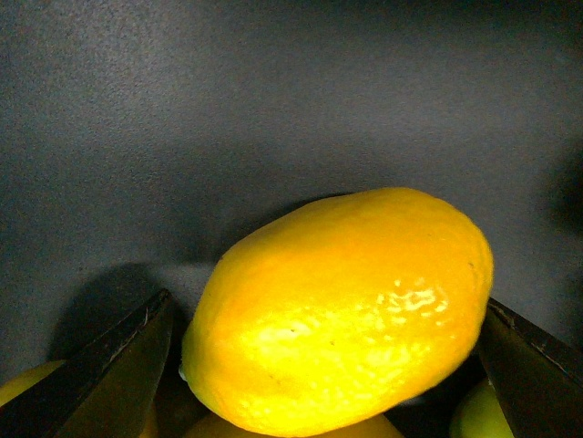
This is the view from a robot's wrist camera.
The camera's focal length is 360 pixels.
the lemon @ 337,310 fingertip range - 2.8 centimeters
